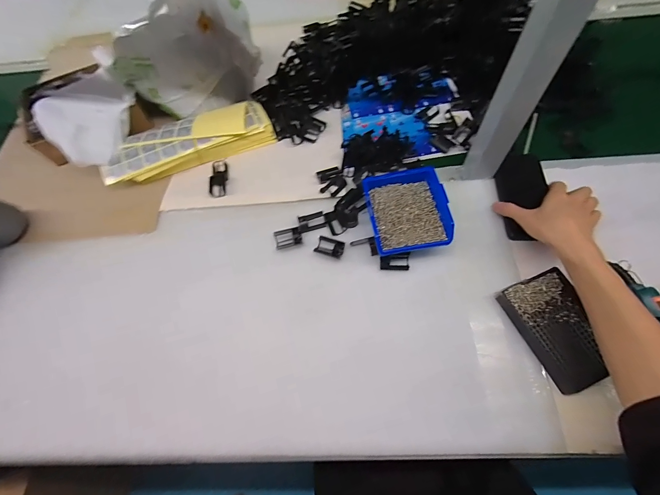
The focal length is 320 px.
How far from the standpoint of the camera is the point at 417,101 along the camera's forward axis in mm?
660

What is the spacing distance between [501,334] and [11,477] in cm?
98.0

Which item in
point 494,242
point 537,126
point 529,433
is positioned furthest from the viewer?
point 537,126

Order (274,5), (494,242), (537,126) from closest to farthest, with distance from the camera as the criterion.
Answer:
(494,242)
(537,126)
(274,5)

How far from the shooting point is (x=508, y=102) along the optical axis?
41.6cm

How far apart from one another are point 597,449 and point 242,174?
0.647 m

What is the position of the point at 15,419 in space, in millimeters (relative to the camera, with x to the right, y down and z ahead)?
(-451, 247, 458)

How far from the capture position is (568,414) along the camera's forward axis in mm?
387

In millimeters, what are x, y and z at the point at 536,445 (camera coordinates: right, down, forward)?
(239, 230, 369)

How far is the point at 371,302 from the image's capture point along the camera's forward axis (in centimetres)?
47.1

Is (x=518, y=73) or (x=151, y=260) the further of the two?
(x=151, y=260)

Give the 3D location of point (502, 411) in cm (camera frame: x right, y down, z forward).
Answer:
(21.0, 20.1, 39.0)

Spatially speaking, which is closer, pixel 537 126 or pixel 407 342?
pixel 407 342

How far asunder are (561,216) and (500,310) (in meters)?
0.146

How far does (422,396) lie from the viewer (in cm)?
41.8

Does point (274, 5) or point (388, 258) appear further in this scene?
point (274, 5)

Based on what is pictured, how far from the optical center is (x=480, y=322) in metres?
0.447

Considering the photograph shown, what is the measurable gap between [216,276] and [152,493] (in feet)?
2.534

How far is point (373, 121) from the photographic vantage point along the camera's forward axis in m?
0.659

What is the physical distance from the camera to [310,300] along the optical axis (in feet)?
1.562

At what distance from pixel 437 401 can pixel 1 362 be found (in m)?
0.646

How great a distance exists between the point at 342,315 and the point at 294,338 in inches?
3.07

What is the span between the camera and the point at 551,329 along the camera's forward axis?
0.421m
